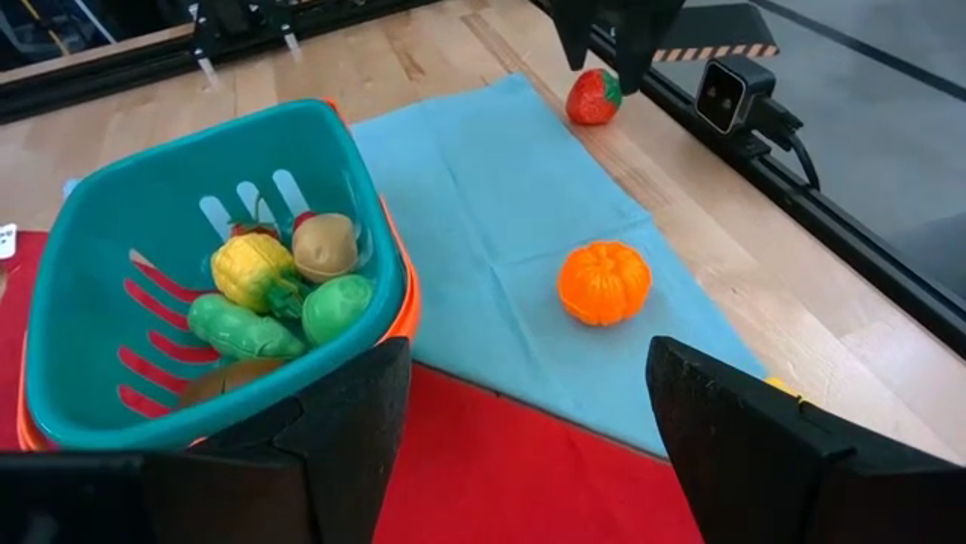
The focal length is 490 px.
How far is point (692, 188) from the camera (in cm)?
36.6
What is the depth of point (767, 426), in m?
0.07
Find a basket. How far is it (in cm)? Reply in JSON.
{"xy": [269, 166], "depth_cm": 35.2}
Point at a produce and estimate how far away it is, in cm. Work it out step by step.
Position in the image: (337, 302)
Endpoints: (306, 331), (365, 278)
Size in pixels = sqrt((365 - 306)**2 + (331 - 278)**2) = 79 px
Actual size ~ 4.4 cm
Distance from the camera = focal length * actual size / size in pixels = 490 * 4.4 / 79 = 27.3 cm
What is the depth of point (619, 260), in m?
0.28
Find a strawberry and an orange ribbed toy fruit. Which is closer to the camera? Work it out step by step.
Strawberry: at (595, 97), depth ~ 40.3 cm
Orange ribbed toy fruit: at (606, 274), depth ~ 27.2 cm
Comparison: 27.2 < 40.3
Closer to the camera: orange ribbed toy fruit
